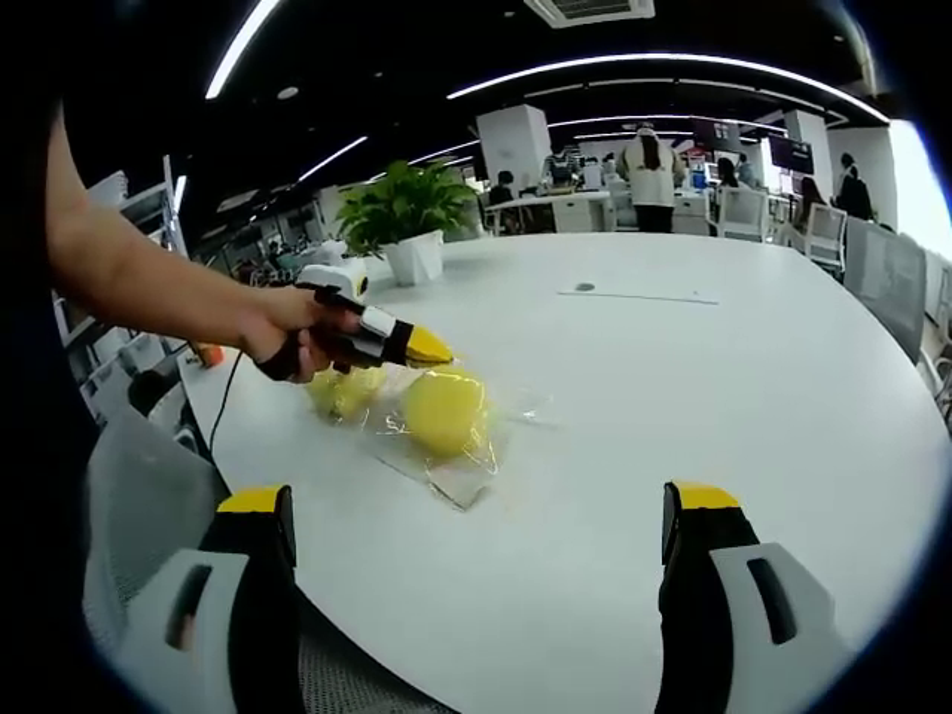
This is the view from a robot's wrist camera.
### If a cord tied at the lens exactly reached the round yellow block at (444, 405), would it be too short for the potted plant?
yes

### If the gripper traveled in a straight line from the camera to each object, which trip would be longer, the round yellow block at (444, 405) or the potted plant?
the potted plant

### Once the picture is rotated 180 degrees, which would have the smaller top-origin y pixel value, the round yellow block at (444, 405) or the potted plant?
the round yellow block

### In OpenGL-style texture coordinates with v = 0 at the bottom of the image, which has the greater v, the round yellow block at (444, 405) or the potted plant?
the potted plant

